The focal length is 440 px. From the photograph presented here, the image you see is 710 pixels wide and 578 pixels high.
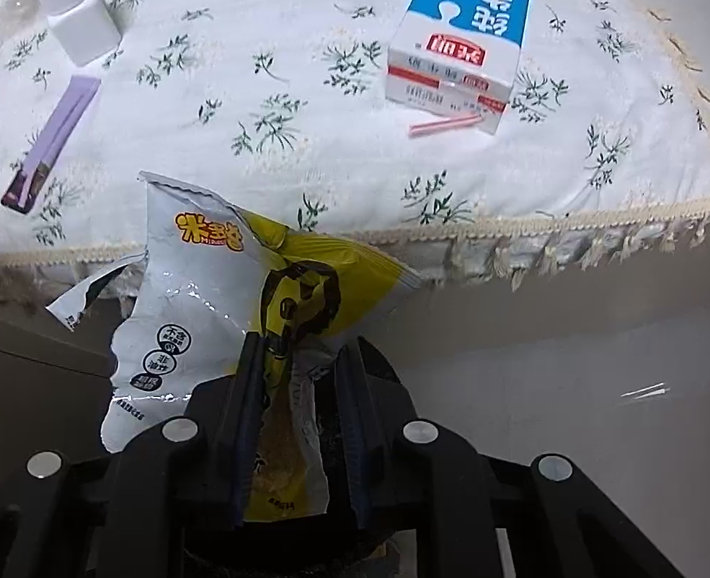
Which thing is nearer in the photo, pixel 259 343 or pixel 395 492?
pixel 395 492

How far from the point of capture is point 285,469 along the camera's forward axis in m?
0.115

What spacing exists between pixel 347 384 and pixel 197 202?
70 millimetres

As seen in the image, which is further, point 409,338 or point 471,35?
point 409,338

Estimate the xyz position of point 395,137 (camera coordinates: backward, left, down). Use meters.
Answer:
(-0.221, -0.022, -0.078)

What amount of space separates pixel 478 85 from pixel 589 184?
0.276ft

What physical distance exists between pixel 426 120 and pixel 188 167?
13.1cm

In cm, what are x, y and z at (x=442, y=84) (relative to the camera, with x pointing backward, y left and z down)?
(-20.3, -4.6, -10.1)

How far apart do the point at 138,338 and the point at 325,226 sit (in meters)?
0.111

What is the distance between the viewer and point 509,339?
1.034m

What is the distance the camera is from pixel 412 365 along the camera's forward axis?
102.5cm

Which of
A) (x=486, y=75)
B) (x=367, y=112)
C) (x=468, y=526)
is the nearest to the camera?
(x=468, y=526)

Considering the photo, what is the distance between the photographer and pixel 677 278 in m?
0.989

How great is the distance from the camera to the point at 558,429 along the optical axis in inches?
39.32

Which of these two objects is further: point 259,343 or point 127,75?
point 127,75

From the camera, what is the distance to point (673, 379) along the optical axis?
102.2cm

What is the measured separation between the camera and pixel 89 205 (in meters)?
0.206

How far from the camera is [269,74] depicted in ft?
0.772

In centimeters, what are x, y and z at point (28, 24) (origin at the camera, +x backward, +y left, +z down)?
(-26.0, 28.5, -22.8)

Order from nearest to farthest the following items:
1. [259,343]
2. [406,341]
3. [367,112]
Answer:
[259,343] < [367,112] < [406,341]

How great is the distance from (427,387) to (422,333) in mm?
129

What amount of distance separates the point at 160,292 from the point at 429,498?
0.100 metres

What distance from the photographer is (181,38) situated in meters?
0.246
